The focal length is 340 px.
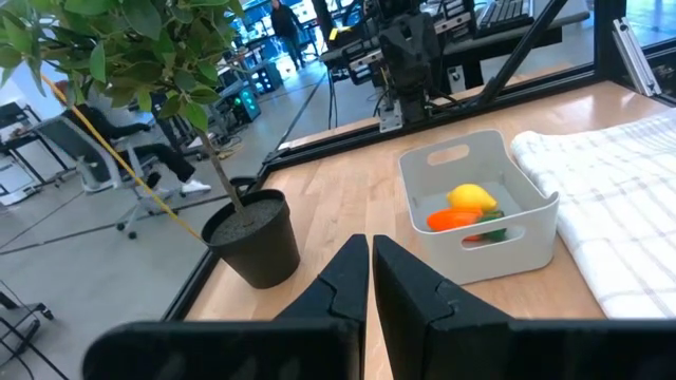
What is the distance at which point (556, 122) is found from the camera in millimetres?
575

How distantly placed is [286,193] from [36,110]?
20.751 feet

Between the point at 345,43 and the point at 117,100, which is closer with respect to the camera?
the point at 117,100

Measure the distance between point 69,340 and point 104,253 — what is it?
3.417 ft

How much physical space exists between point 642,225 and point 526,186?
110mm

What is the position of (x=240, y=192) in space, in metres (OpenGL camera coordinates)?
(-0.217, 0.002, -0.736)

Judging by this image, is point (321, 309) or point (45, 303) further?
point (45, 303)

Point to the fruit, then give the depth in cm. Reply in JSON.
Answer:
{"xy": [472, 197], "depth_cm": 42.0}

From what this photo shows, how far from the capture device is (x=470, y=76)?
1.023 meters

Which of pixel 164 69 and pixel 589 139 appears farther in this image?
pixel 589 139

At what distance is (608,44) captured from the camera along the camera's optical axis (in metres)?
0.610

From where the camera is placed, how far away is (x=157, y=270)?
2341mm

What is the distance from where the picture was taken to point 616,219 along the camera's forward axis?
34.6cm

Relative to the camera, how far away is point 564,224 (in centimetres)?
35.8

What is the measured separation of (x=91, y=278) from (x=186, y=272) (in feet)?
3.266

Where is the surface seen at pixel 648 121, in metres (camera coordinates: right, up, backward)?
(0.428, 0.100, -0.472)

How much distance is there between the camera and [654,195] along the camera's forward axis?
13.74 inches

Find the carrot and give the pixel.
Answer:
(456, 221)

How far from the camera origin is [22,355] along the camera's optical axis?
203.3 cm
